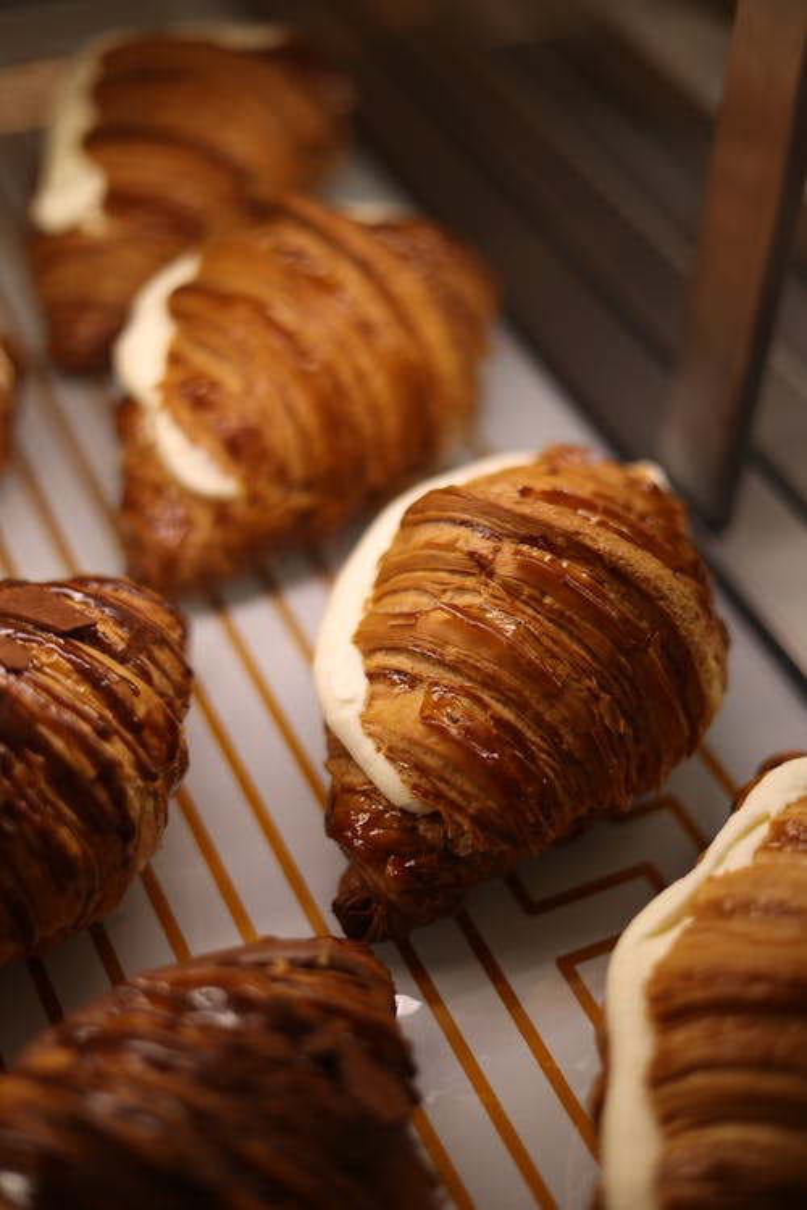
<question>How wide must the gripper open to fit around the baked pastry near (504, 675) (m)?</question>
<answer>0.090 m.</answer>
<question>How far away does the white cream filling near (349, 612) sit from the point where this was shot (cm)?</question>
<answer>57.4 cm.</answer>
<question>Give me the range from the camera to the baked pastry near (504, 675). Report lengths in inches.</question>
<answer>21.1 in.</answer>
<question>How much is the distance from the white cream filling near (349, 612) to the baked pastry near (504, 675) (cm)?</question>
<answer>5.5 cm.</answer>
